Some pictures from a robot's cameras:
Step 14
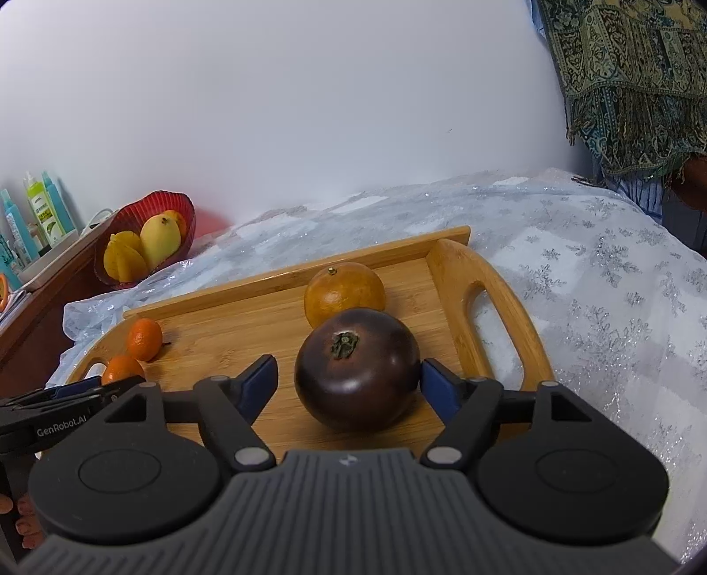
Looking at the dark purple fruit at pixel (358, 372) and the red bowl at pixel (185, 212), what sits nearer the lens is the dark purple fruit.
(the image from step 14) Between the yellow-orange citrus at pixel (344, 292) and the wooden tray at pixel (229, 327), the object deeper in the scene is the wooden tray.
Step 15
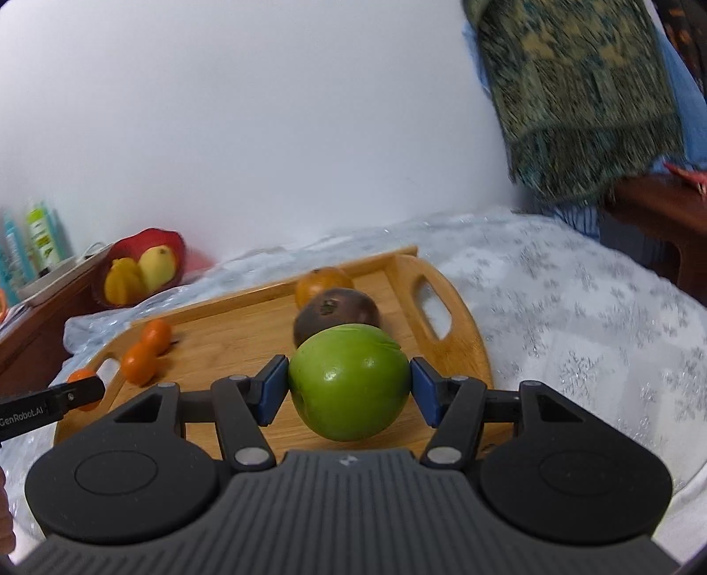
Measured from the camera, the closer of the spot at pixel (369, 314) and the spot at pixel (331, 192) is the spot at pixel (369, 314).
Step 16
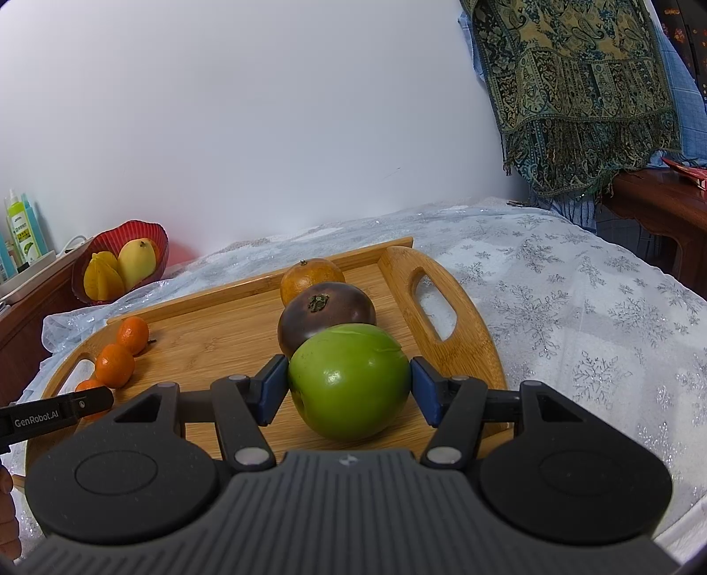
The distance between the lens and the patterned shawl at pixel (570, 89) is 450 millimetres.
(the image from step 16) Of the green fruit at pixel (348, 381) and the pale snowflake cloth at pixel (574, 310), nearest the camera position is the green fruit.
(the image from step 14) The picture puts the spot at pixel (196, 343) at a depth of 266 millimetres.
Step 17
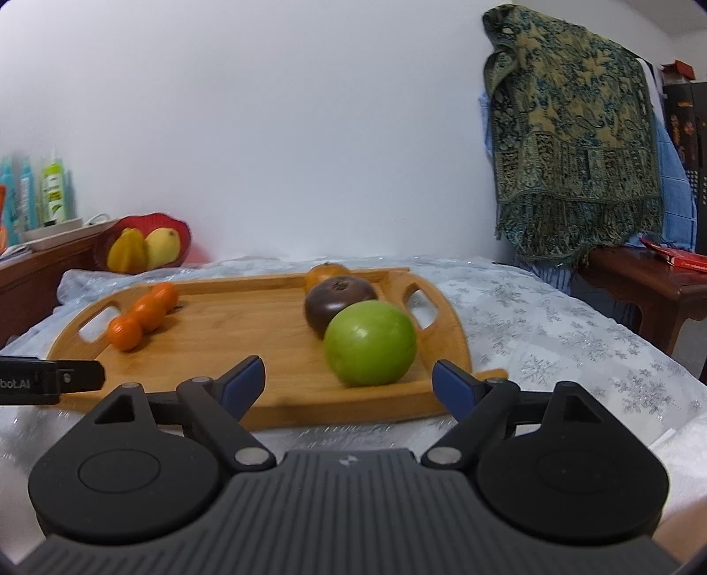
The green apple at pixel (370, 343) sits 189 millimetres from the camera.
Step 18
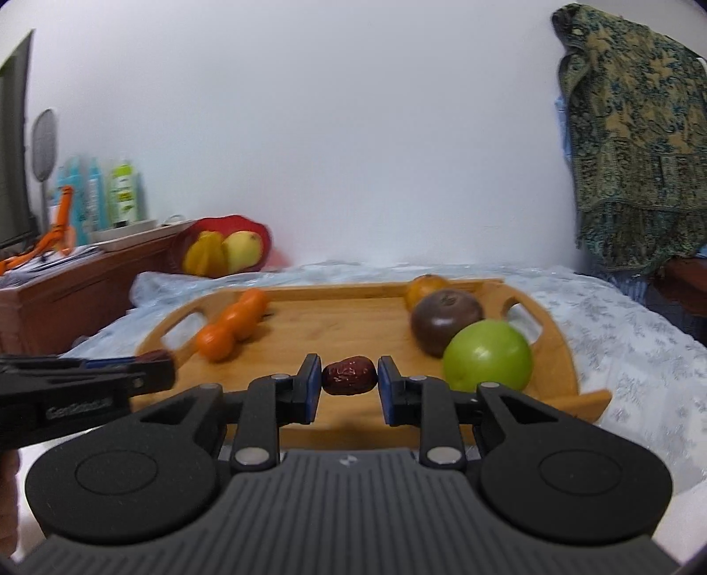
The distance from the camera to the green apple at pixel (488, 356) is 175 millimetres.
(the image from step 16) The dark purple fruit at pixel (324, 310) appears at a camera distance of 198 millimetres.
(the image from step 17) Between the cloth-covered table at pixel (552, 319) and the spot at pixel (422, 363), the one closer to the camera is the spot at pixel (422, 363).
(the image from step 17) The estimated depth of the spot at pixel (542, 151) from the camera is 564 millimetres.
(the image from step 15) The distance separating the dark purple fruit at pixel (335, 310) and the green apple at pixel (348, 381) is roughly 115 millimetres.
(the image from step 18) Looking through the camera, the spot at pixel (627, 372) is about 208 millimetres away.
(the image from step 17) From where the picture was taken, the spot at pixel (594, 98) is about 560 millimetres away.
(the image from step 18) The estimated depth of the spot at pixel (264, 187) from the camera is 738 millimetres.
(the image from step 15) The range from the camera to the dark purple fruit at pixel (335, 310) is 226 millimetres.
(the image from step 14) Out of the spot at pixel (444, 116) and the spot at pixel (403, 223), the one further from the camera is the spot at pixel (444, 116).
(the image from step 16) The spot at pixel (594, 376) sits 158 millimetres from the camera.
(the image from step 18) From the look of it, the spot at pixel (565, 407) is 160 millimetres from the camera.
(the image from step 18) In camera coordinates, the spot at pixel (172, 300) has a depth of 474 millimetres.
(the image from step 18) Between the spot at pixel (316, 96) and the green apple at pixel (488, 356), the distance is 690 millimetres.
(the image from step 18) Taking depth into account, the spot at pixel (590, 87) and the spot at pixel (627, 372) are 669 millimetres apart.
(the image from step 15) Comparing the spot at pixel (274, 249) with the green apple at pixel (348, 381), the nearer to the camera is the green apple at pixel (348, 381).
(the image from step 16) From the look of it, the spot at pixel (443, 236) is 404 millimetres from the camera.
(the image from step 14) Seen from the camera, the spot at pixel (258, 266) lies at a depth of 382 millimetres.
